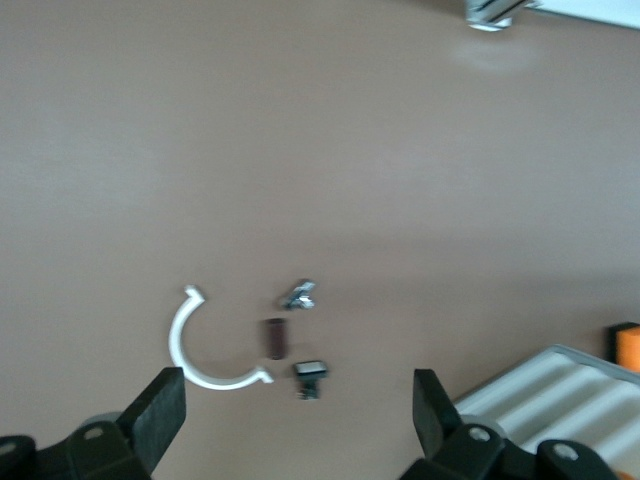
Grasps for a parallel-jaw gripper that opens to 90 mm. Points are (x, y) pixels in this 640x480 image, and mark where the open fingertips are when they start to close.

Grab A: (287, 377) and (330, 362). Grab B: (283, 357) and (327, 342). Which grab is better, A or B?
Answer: A

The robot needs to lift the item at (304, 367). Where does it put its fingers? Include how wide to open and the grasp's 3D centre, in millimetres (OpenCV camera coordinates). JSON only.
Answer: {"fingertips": [[302, 402], [318, 355]], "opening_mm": 85, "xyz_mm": [-21, 228, 654]}

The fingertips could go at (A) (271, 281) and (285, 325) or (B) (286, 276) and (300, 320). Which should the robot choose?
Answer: B

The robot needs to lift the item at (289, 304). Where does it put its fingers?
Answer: [[279, 310], [316, 277]]

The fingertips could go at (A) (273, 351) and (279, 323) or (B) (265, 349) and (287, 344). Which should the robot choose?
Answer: B

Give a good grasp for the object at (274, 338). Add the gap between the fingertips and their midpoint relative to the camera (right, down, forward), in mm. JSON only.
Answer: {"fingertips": [[261, 339], [290, 335]], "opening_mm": 46, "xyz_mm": [-77, 152, 632]}

